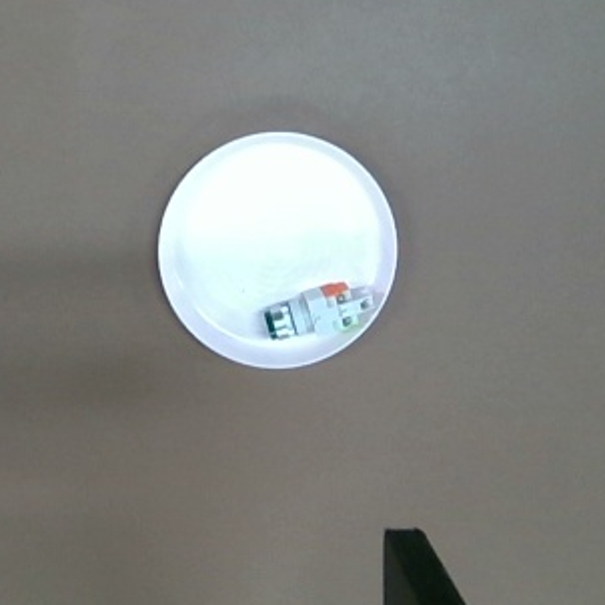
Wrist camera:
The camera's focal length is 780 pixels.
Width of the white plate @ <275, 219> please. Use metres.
Approx. 0.185 m.
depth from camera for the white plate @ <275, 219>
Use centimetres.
Approx. 61.2 cm.
